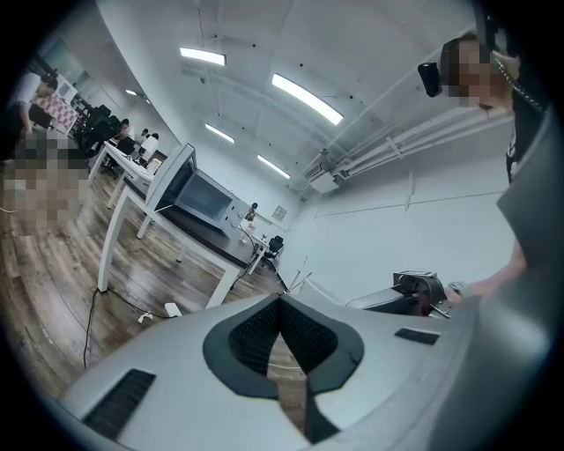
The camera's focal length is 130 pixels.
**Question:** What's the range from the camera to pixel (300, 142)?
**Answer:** about 3.13 metres

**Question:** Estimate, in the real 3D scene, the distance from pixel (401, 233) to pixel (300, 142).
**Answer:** about 3.10 metres

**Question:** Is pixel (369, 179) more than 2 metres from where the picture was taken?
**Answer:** yes

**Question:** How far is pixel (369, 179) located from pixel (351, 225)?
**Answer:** about 1.12 metres

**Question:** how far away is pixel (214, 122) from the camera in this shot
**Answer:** about 3.60 metres

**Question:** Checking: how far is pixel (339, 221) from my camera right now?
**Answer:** about 2.62 metres

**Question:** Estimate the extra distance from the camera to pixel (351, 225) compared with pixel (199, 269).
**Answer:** about 0.67 metres

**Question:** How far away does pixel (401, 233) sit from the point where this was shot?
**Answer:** about 1.30 metres

